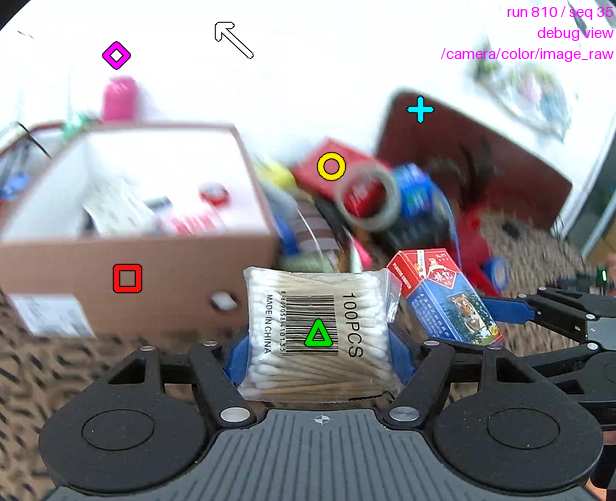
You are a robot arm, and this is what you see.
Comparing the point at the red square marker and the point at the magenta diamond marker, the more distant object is the point at the magenta diamond marker.
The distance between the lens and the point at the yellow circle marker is 44.7cm.
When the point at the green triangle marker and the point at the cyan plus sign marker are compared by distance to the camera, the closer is the point at the green triangle marker.
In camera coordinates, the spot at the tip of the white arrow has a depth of 33.7cm.
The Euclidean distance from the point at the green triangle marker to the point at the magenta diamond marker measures 55.7cm.
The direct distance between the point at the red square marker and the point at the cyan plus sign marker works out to 58.0cm.
